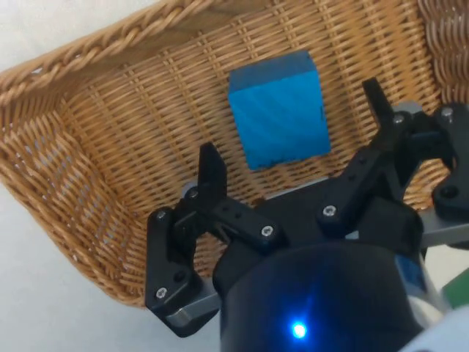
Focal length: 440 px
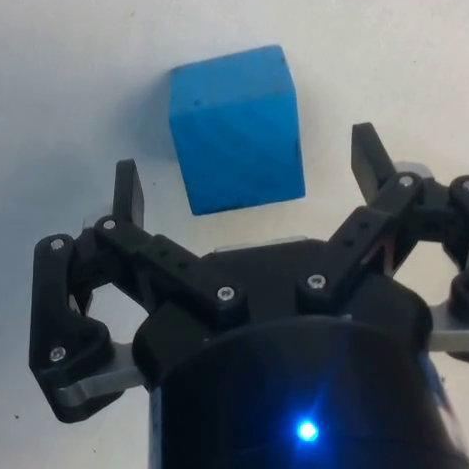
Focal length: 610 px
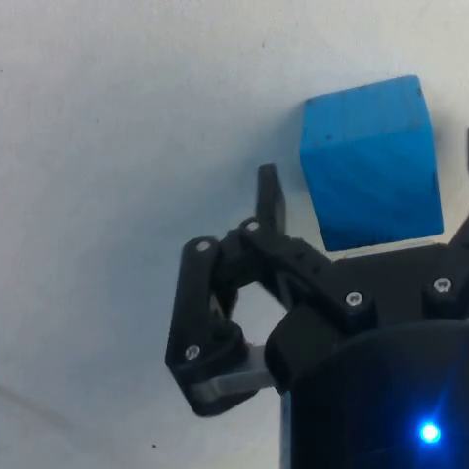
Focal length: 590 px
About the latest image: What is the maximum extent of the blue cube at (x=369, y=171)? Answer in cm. 6.8
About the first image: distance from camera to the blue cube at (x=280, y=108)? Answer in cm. 24.8
